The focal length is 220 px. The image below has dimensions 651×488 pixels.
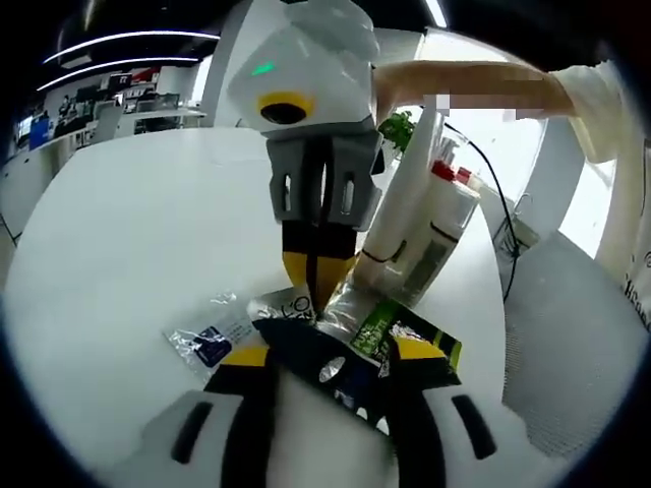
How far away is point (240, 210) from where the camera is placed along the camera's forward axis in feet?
0.835

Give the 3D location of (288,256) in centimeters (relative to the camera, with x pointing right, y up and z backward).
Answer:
(-3.0, -1.0, -15.3)

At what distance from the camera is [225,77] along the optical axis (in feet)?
5.760

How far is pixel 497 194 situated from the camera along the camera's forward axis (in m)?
1.761

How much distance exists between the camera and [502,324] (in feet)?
0.667

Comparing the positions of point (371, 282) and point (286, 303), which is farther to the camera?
point (371, 282)

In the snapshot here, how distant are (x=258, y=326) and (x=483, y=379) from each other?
0.665 feet

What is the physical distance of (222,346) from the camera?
11.3cm

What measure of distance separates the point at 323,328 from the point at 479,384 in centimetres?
15.5

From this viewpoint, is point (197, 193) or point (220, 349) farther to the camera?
point (197, 193)

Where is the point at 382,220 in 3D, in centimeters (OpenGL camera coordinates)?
(4.4, 1.9, -17.4)

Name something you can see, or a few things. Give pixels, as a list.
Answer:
- black cable [501, 191]
- grey mesh chair [569, 336]

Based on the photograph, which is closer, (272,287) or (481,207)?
(272,287)

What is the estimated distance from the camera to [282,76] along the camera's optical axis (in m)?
0.071

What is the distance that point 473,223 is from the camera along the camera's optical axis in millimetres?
612

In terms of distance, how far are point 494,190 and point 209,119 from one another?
11.514 ft

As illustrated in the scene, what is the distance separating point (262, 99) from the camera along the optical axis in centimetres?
7.9
